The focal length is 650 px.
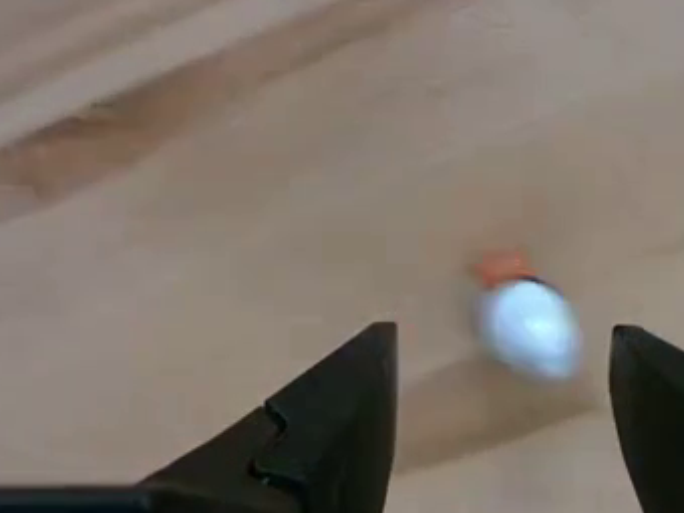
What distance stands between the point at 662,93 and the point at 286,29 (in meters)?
0.093

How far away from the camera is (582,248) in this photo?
0.163 metres

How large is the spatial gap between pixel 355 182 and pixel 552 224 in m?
0.051

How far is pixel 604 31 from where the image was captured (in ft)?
0.487

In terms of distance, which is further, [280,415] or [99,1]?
[99,1]

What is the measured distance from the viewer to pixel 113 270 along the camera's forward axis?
0.546ft

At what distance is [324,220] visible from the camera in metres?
0.162

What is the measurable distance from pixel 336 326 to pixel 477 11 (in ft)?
0.278

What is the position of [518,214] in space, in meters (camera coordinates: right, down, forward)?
(0.045, -0.011, 0.161)

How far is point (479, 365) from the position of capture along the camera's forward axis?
17.2 centimetres

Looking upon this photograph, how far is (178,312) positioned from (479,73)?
0.308ft

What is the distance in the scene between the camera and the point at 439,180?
0.159 meters

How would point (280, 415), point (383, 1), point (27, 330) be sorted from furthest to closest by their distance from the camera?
point (27, 330)
point (383, 1)
point (280, 415)

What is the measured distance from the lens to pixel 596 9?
0.147 m

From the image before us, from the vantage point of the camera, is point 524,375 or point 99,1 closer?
point 99,1

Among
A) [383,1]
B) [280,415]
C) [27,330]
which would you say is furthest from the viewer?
[27,330]

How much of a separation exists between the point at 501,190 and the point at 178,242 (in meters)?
0.080

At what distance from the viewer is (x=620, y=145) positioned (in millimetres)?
155

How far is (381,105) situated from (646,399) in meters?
0.095

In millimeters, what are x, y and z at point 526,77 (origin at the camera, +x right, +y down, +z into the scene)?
(44, -43, 152)

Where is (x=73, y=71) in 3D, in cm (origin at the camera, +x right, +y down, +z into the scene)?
(-5.8, -4.1, 15.5)

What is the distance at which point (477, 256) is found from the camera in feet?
0.537

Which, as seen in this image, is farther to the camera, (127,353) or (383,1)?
(127,353)
